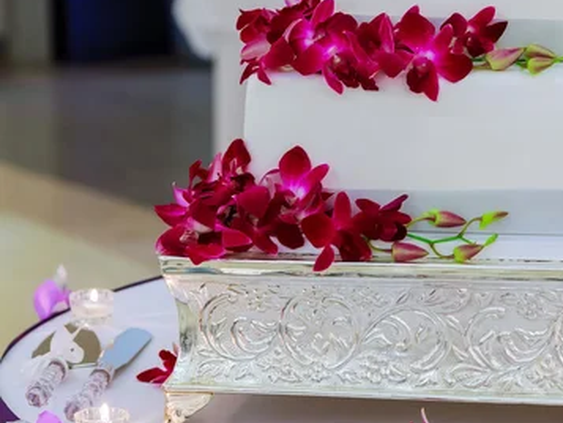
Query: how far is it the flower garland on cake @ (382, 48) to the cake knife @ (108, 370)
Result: 0.4 m
